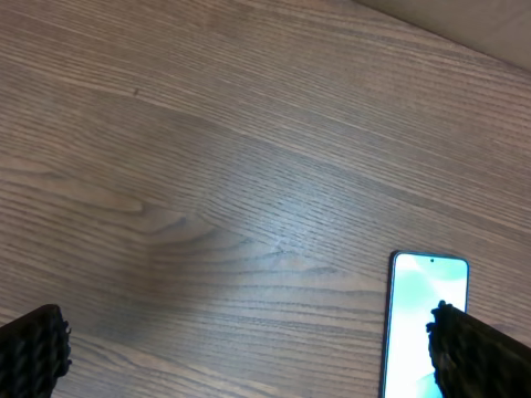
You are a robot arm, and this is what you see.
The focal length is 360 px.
Does the end effector need a leftward or rightward shift to align with the phone located at <427, 275>? right
Along the gripper's pointing direction, would the phone located at <427, 275> lie beyond a 100 mm advance? Answer yes or no. yes
